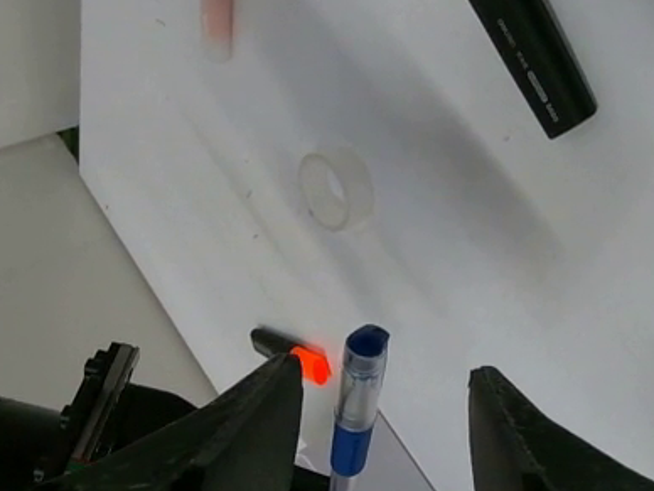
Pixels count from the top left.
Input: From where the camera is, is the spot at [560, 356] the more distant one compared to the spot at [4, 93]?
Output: No
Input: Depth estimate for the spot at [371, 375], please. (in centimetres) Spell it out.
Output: Fifteen centimetres
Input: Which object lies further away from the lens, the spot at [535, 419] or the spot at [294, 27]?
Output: The spot at [294, 27]
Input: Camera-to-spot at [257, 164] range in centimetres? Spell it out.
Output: Fifty-one centimetres
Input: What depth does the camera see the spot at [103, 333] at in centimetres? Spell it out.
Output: Seventy-eight centimetres
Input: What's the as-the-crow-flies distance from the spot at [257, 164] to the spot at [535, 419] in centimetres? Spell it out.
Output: Forty-two centimetres
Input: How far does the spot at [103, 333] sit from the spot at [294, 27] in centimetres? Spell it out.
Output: Fifty centimetres
